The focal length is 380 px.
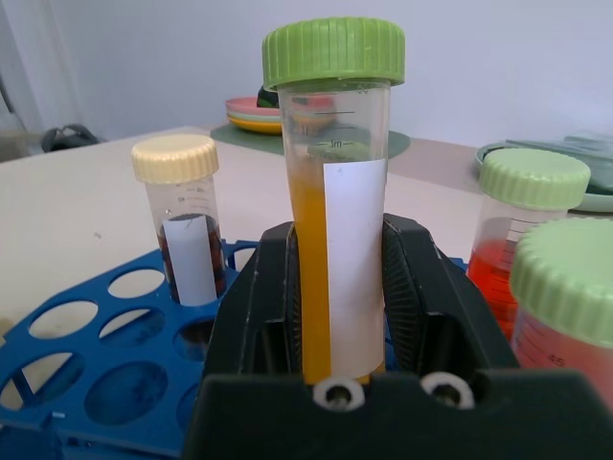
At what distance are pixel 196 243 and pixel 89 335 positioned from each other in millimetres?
56

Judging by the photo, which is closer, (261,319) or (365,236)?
(261,319)

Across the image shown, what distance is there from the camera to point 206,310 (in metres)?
0.172

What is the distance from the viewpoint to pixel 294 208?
0.315 ft

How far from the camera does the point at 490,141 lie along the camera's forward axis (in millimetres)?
559

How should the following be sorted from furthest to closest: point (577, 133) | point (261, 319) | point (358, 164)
1. point (577, 133)
2. point (358, 164)
3. point (261, 319)

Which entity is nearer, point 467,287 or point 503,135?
point 467,287

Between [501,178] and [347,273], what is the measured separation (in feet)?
0.251

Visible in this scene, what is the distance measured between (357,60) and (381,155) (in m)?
0.023

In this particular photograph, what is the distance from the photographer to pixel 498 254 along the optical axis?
14.7 centimetres

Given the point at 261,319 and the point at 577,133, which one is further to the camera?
the point at 577,133

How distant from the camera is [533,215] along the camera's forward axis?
0.132 meters

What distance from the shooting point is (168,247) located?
163 millimetres

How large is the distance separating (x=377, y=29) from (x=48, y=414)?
142 millimetres

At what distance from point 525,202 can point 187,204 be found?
127 millimetres

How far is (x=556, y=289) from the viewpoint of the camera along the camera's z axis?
0.083 metres

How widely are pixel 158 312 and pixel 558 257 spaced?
0.163m

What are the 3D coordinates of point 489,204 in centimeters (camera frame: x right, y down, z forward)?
(6.9, -1.0, 14.1)

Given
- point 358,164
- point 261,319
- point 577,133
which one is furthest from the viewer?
point 577,133

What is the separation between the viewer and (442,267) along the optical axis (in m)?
0.080

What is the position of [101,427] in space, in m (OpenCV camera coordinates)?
(-0.061, 0.059, 0.113)

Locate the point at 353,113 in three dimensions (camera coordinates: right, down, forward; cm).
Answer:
(1.1, -2.6, 8.5)

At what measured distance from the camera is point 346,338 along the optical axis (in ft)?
0.326
